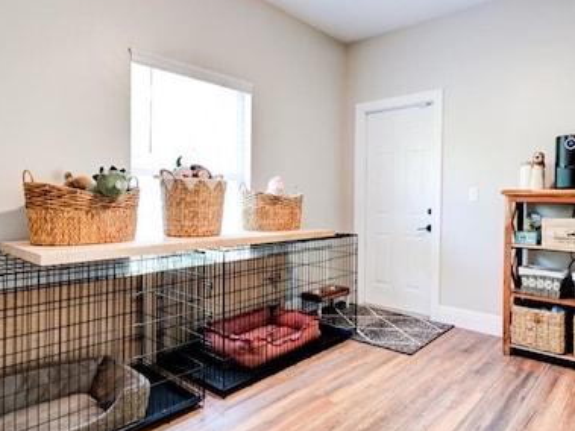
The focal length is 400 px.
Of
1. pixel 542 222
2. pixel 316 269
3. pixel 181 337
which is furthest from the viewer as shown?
pixel 316 269

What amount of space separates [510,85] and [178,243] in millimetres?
2665

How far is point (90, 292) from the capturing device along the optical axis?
2.50 metres

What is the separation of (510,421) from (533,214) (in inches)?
59.1

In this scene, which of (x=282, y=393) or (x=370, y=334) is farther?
(x=370, y=334)

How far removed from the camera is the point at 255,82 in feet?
10.9

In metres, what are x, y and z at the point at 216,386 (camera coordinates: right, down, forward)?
(-0.38, 0.97, 2.42)

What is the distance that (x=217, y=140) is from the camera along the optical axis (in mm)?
3191

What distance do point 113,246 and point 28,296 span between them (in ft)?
2.08

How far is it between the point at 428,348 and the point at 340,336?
0.68 metres

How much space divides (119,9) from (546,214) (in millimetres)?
3166

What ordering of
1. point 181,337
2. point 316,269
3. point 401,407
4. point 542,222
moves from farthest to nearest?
1. point 316,269
2. point 181,337
3. point 542,222
4. point 401,407

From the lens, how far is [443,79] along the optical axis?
10.8ft

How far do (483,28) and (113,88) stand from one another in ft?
9.08

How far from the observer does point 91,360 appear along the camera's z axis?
237cm

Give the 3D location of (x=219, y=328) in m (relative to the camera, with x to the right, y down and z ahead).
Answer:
(-0.42, 0.76, 2.84)

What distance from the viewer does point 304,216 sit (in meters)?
3.79

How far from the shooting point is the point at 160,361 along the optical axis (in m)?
2.77

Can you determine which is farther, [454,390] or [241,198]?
[241,198]

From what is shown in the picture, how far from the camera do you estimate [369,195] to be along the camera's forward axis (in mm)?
3972

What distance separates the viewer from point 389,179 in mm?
3794

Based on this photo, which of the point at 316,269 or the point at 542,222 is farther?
the point at 316,269

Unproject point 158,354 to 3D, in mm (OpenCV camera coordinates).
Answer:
(-790, 889, 2795)
